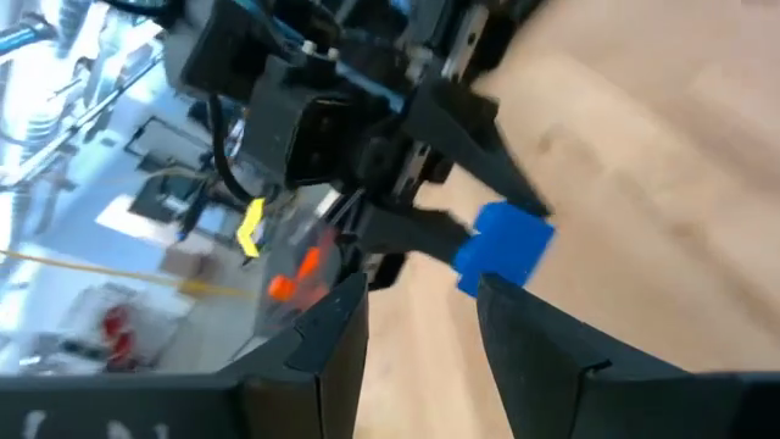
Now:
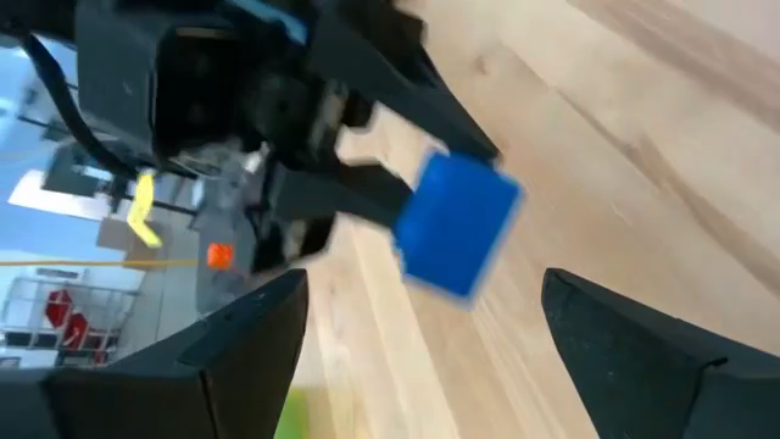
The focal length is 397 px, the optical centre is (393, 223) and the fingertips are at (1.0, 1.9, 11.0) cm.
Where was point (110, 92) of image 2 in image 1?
[263, 138]
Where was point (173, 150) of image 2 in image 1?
[294, 185]
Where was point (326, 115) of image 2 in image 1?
[410, 169]
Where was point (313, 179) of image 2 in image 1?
[394, 218]
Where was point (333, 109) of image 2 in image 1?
[417, 165]
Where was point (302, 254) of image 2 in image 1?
[374, 284]
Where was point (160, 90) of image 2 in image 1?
[296, 140]
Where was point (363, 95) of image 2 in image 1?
[444, 157]
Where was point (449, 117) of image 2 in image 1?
[509, 178]
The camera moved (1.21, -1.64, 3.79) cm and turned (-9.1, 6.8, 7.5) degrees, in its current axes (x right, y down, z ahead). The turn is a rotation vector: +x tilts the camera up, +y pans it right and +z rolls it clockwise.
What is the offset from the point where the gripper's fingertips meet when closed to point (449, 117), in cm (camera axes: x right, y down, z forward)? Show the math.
In image 1: (509, 178)
Lens distortion: small
Corrected for the turn = (509, 178) rotated by (9.1, -6.8, -7.5) degrees = (451, 103)
Shift in y = 103 - 117 = -14 px
Pixels from centre = 103 - 223 = -120 px
Depth = (focal length * move down - pixels from centre * move ahead) / shift = (397 * (-1.64) - (-120) * 3.79) / (-14) = (-651.08 - (-454.8)) / (-14) = -196.28 / (-14) = 14.0 cm
Right of the camera = (x - centre x) * depth / focal length = (449 - 393) * 14.0 / 397 = 2.0 cm
Down from the camera = (y - centre y) * depth / focal length = (117 - 223) * 14.0 / 397 = -3.7 cm
Offset = (right, down, depth) - fingertips = (2.0, -3.7, 14.0) - (1.0, 1.9, 11.0) = (1.0, -5.6, 3.0) cm
Between the fingers? no
